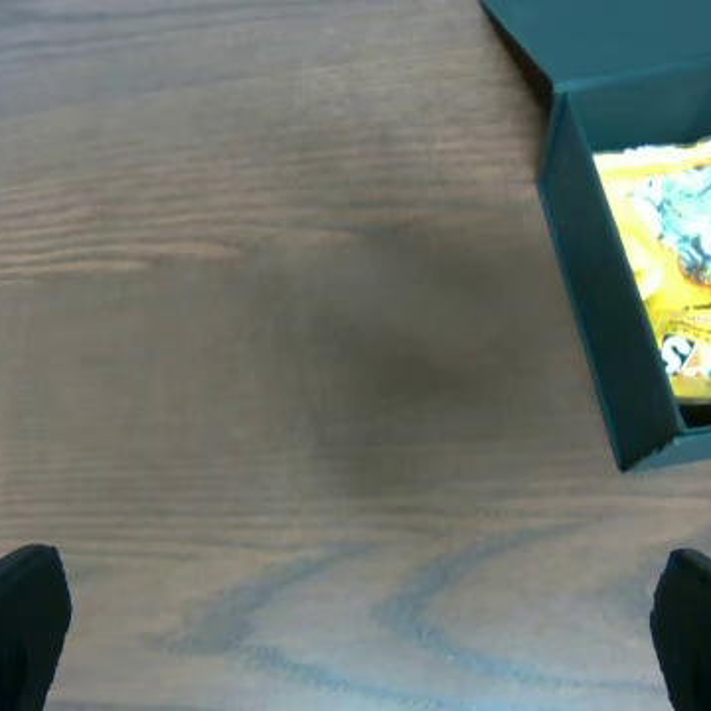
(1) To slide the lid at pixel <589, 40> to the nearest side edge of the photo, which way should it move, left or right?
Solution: right
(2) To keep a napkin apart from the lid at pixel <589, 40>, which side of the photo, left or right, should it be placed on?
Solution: left
